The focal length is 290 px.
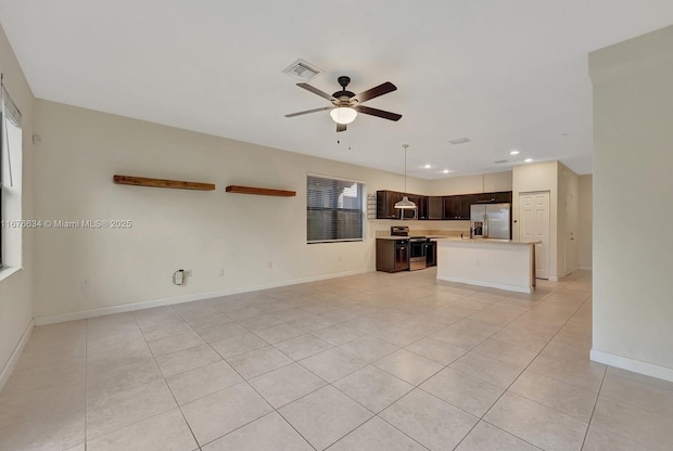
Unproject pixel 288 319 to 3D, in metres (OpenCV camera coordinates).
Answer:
(-0.65, 1.26, 3.85)

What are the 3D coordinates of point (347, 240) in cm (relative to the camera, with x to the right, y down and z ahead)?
(30, 37, 725)

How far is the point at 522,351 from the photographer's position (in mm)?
2822

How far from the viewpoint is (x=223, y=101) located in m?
3.60

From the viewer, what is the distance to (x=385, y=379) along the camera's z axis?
232cm

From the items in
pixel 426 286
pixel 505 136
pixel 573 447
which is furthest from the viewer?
pixel 426 286

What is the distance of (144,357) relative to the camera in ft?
9.06

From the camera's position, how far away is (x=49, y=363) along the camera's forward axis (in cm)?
263

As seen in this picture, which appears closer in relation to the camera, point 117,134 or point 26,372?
point 26,372

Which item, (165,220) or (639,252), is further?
(165,220)

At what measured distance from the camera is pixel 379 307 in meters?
4.37

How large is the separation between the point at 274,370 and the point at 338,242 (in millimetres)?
4602

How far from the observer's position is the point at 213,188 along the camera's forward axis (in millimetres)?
4692

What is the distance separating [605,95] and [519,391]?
266 cm

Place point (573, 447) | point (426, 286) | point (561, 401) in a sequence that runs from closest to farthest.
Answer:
point (573, 447), point (561, 401), point (426, 286)

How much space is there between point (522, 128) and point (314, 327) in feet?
14.2

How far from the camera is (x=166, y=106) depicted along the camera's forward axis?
12.4 feet

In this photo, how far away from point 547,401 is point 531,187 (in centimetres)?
614

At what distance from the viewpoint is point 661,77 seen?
2.27 m

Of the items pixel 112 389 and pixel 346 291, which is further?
pixel 346 291

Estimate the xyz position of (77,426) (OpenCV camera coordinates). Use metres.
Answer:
(-1.63, 1.27, 1.82)

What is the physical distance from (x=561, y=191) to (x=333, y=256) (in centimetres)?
558

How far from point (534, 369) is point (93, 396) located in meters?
3.55
